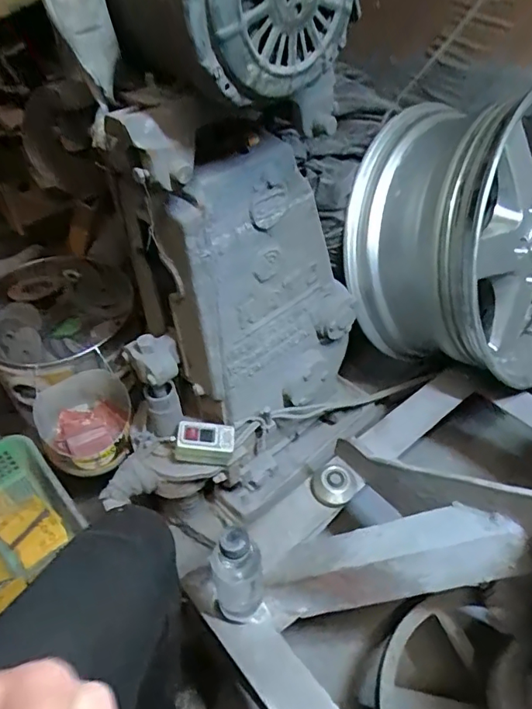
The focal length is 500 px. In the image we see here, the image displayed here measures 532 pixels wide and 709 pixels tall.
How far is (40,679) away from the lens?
0.577 ft

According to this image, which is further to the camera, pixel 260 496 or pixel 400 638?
pixel 260 496

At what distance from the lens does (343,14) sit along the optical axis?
0.426 meters

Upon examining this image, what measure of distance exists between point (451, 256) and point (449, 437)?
575 millimetres

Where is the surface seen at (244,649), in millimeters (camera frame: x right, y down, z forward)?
(-26, 354, 605)

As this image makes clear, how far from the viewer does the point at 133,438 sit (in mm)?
771

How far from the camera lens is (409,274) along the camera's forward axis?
771 millimetres

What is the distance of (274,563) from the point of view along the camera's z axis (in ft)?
2.183

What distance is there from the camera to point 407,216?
743mm

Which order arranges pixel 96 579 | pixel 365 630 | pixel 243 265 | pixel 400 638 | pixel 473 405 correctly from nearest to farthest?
pixel 96 579 < pixel 243 265 < pixel 400 638 < pixel 365 630 < pixel 473 405

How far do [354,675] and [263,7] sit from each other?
36.05 inches

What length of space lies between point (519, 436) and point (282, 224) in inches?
30.91

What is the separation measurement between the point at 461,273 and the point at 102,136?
1.564 ft

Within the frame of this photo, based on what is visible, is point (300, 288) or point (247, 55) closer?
point (247, 55)

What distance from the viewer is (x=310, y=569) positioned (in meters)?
0.624

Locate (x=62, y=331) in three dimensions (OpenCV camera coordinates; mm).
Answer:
(-366, -41, 906)

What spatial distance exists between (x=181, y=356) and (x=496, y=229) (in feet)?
1.568

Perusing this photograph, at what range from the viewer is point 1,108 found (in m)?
0.848

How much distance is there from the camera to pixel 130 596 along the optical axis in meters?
0.518

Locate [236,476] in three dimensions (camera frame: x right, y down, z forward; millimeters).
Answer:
(-47, 193, 794)

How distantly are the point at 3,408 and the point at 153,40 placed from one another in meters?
0.821

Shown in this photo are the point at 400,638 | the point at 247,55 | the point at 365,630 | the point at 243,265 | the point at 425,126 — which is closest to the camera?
the point at 247,55

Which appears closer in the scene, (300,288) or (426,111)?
(300,288)
